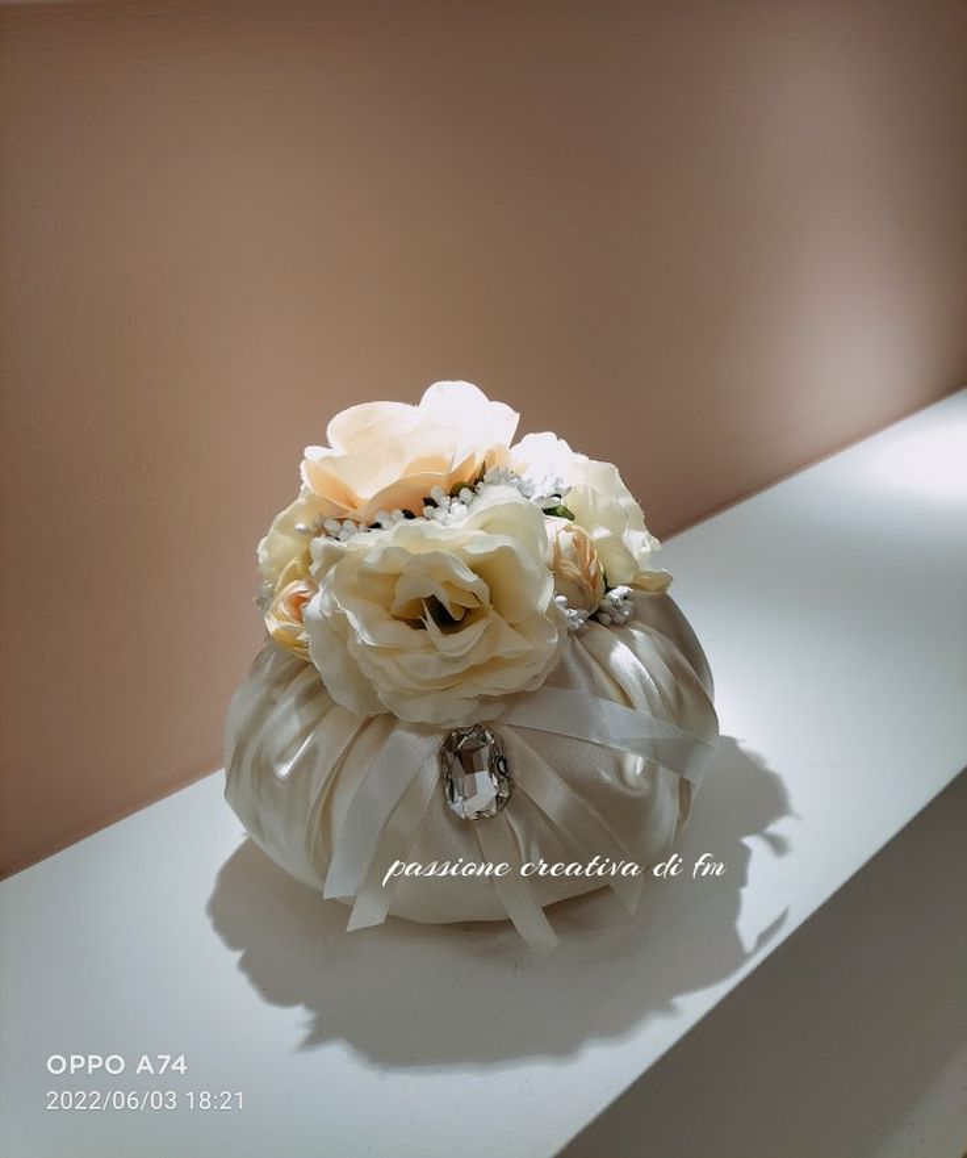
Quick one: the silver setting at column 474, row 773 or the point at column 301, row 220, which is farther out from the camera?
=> point at column 301, row 220
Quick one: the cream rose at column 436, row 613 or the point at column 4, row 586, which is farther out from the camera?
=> point at column 4, row 586
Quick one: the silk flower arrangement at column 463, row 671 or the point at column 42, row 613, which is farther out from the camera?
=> point at column 42, row 613
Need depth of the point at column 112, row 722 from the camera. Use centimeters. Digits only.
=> 71.3
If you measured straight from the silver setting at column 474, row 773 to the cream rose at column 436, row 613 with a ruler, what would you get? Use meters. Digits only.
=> 0.049
